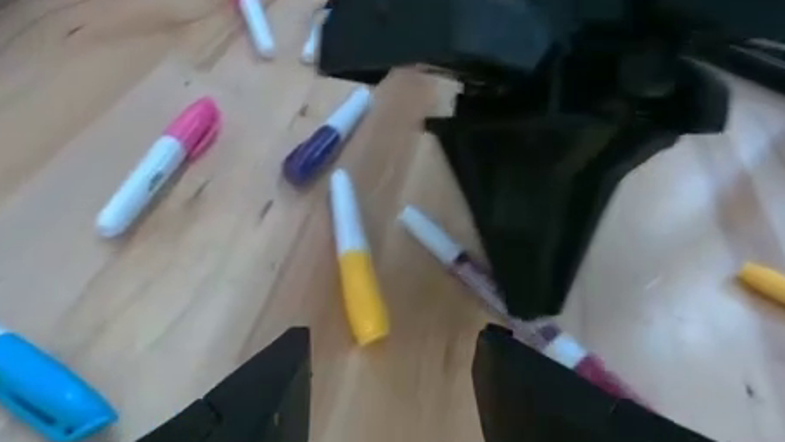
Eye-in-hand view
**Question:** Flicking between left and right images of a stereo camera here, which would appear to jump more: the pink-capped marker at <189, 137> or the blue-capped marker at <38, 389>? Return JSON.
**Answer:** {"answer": "the blue-capped marker"}

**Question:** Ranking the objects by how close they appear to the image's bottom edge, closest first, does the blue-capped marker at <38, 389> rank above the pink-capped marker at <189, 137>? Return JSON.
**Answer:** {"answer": "yes"}

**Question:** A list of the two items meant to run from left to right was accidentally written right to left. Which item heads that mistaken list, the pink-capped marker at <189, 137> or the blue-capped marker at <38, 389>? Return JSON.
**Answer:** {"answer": "the pink-capped marker"}

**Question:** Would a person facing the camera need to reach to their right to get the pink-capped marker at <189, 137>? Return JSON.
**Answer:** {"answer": "yes"}

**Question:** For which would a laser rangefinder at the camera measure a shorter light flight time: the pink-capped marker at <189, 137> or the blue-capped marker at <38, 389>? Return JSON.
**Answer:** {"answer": "the blue-capped marker"}

